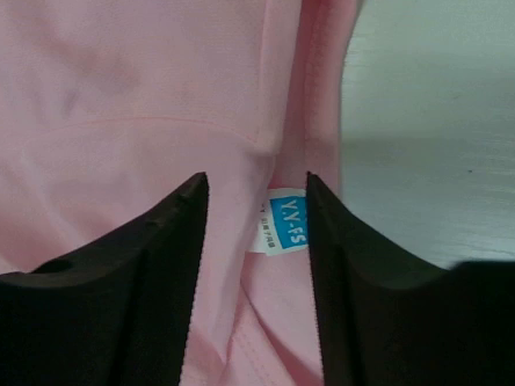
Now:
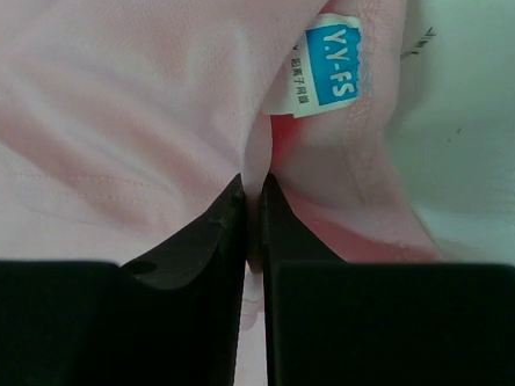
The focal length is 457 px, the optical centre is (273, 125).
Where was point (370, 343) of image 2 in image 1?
on the gripper
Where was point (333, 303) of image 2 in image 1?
on the gripper
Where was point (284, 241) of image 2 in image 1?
on the gripper
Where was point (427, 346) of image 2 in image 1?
on the gripper
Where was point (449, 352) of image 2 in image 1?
on the gripper
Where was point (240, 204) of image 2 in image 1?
on the gripper
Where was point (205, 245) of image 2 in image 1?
on the gripper
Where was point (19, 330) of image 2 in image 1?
on the gripper
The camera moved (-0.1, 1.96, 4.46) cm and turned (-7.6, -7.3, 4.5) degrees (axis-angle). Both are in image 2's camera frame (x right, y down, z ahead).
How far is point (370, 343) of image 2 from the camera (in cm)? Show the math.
Match in image 1: it moves with the camera, so can't triangulate
Estimated depth ≈ 3.0 cm
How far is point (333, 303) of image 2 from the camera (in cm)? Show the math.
Match in image 1: it moves with the camera, so can't triangulate
Estimated depth ≈ 3.2 cm
